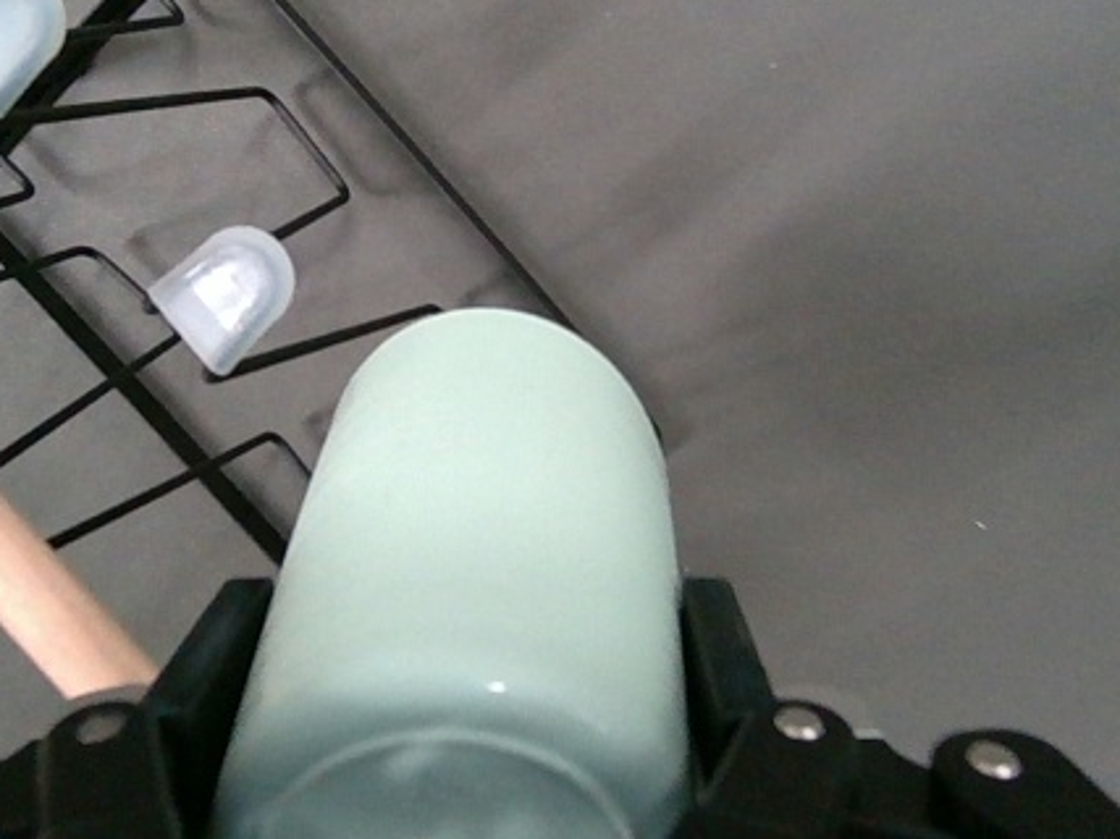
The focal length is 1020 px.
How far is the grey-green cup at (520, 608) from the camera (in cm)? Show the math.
Actual size ≈ 5.5 cm
Endpoints: (268, 608), (678, 608)
Size in pixels = 678 − 268 = 410 px
Depth = focal length × actual size ÷ size in pixels = 1020 × 5.5 ÷ 410 = 13.7 cm
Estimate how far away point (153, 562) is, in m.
0.363
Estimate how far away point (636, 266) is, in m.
0.327
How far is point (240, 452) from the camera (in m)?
0.344
